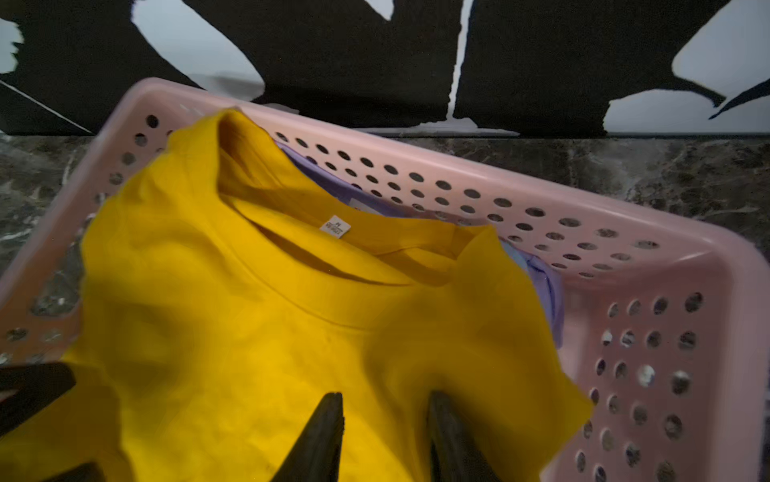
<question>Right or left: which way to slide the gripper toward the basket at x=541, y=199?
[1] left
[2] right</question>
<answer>[2]</answer>
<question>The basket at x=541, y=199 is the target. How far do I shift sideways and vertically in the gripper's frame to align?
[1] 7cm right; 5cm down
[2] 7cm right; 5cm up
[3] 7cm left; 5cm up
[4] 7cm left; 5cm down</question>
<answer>[2]</answer>
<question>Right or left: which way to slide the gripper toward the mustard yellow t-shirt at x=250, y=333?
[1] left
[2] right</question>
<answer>[1]</answer>
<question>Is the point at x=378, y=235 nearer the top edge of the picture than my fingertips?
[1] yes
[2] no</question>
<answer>[1]</answer>
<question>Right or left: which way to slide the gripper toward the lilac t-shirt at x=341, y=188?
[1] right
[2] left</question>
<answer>[2]</answer>
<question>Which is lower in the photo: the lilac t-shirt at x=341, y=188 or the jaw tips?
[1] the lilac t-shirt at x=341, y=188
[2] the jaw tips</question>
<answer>[2]</answer>
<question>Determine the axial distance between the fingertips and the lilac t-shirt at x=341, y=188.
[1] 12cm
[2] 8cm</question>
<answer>[1]</answer>
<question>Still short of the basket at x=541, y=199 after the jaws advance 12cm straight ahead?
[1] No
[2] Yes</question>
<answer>[1]</answer>
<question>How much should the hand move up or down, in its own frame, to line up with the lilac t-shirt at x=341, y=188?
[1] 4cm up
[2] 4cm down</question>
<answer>[1]</answer>
